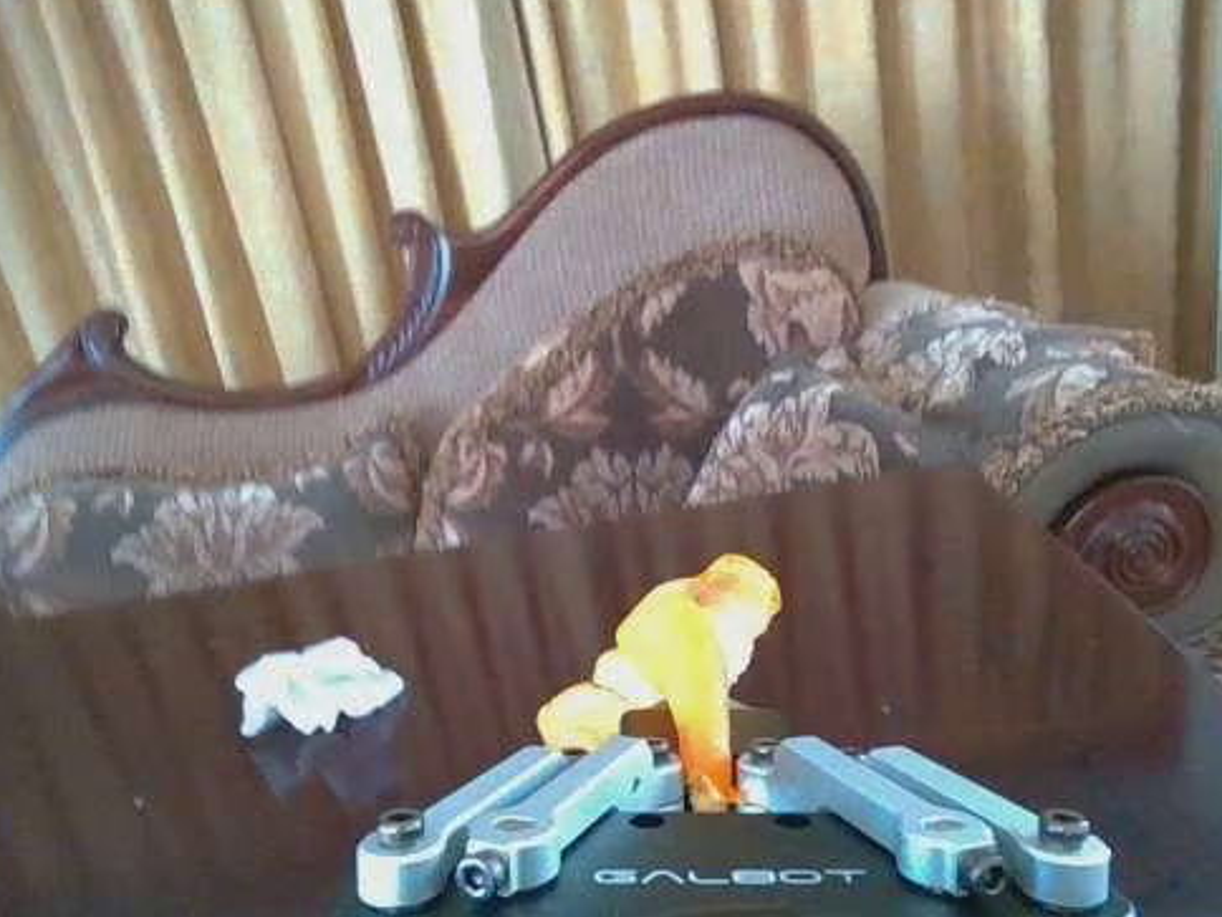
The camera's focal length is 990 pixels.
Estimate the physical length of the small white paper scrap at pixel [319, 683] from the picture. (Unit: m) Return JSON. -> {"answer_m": 0.068}
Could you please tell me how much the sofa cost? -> I'm afraid the photo can't tell me what the sofa cost.
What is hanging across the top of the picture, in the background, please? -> Those are golden-beige curtains.
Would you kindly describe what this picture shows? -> A silver and black gripper is by a bright yellow-orange object over a dark, shiny table, with a crumpled white item to the left and a floral, wood-trimmed sofa in front of curtains behind.
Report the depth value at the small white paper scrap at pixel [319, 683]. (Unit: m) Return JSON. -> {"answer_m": 0.446}
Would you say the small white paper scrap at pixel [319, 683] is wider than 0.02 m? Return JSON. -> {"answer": true}
